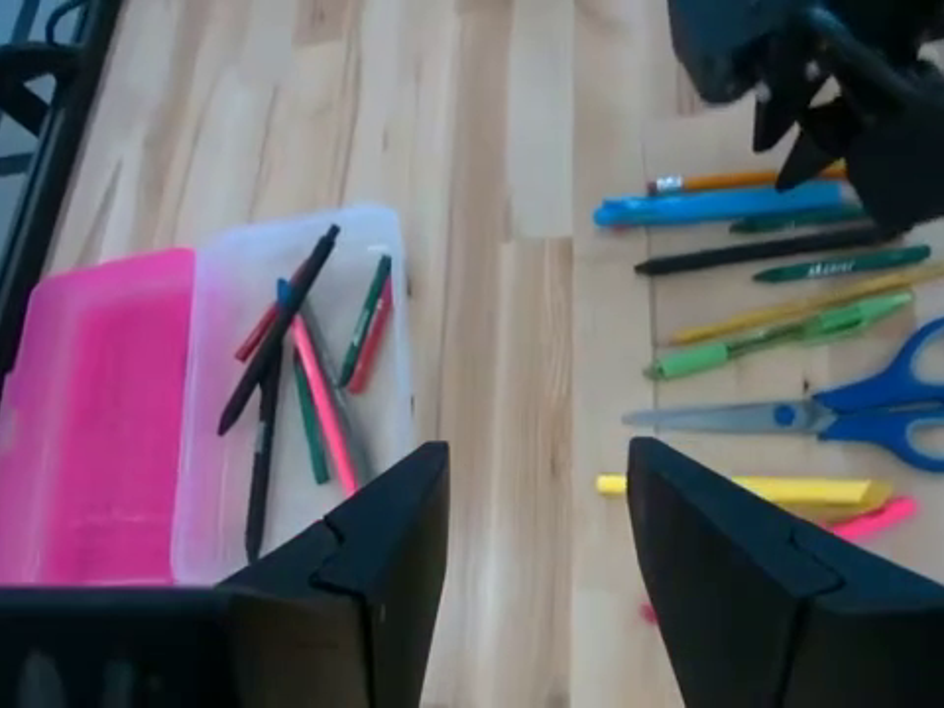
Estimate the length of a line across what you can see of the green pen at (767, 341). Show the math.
Real size ≈ 14.0 cm
Edge pixels: (647, 375), (910, 302)
Apparent size = sqrt((910 - 647)^2 + (375 - 302)^2) = 273 px
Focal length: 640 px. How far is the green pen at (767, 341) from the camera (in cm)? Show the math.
Depth = focal length * real size / apparent size = 640 * 14.0 / 273 = 32.8 cm
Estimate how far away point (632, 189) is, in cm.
38.9
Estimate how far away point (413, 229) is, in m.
0.417
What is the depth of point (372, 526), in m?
0.073
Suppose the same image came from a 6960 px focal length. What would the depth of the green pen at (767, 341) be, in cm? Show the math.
Depth = focal length * real size / apparent size = 6960 * 14.0 / 273 = 356.9 cm
